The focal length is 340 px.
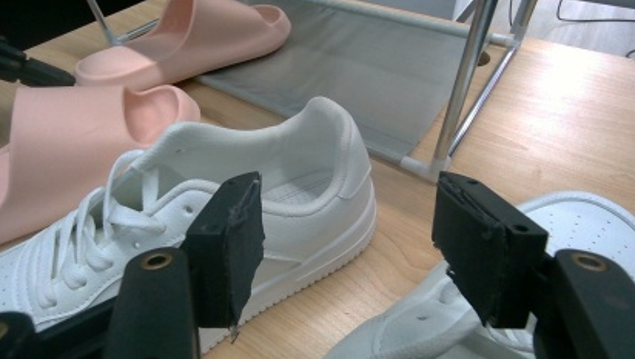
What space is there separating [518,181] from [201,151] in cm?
24.9

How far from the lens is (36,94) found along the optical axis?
0.861ft

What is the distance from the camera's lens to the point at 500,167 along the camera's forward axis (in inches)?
11.31

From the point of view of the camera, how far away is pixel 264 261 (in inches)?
7.10

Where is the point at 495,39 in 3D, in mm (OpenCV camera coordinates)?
(224, -177, 416)

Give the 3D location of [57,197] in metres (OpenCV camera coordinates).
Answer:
(-0.205, 0.015, 0.264)

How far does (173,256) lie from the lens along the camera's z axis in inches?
2.71

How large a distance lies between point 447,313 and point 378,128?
9.13 inches

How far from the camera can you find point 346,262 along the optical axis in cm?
23.2

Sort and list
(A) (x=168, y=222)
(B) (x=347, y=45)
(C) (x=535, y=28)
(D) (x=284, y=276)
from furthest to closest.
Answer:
(C) (x=535, y=28) → (B) (x=347, y=45) → (D) (x=284, y=276) → (A) (x=168, y=222)

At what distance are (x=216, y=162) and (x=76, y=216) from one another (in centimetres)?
8.0

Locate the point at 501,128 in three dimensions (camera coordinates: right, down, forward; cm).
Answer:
(17.7, -4.9, 31.8)

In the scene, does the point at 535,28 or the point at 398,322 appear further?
the point at 535,28

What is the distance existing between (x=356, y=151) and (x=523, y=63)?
316 mm

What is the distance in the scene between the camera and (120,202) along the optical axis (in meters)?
0.185

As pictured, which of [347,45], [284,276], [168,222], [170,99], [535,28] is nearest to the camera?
[168,222]

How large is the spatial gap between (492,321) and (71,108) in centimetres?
31.6

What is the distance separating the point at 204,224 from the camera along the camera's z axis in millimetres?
73

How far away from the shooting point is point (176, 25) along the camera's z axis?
40.3 centimetres

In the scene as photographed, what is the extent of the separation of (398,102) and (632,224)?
0.218 meters

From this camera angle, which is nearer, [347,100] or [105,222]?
[105,222]

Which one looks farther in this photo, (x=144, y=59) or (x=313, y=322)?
(x=144, y=59)

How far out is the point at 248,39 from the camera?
40.8 cm
